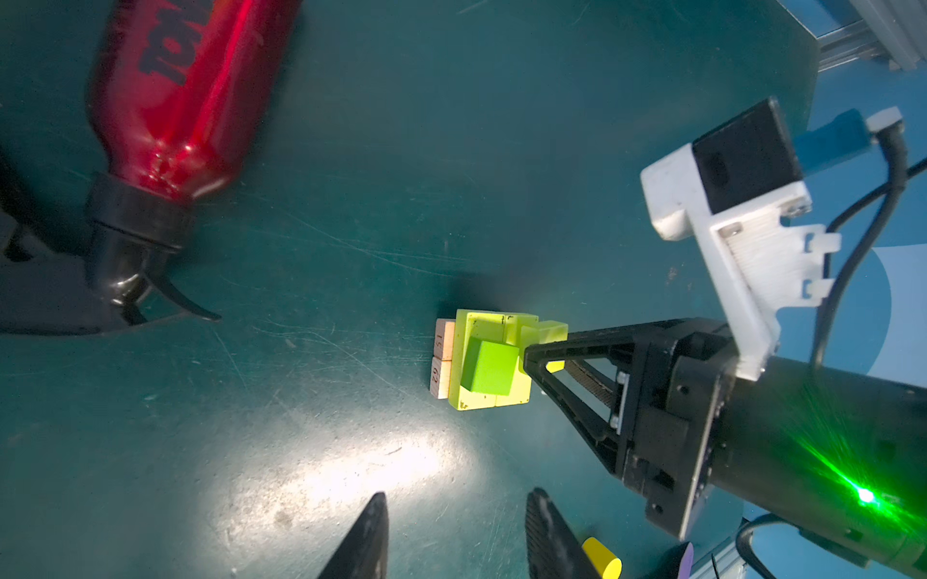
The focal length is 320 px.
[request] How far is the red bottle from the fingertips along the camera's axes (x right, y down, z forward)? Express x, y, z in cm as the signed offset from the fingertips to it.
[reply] (-9.3, -13.4, 1.9)
